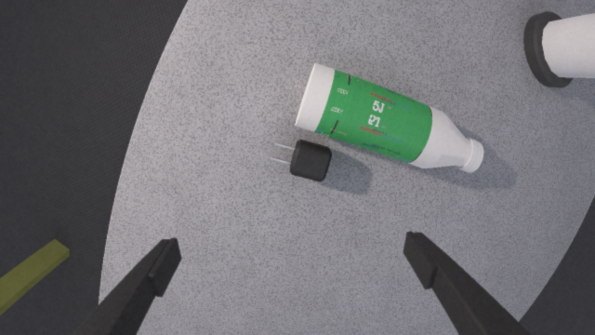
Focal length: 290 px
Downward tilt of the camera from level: 77 degrees
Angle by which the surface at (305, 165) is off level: 1 degree
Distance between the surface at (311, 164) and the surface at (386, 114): 7 cm
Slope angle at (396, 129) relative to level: 8 degrees
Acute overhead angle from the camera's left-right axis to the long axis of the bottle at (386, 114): 17 degrees
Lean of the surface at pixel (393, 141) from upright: 60 degrees
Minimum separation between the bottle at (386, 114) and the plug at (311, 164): 1 cm
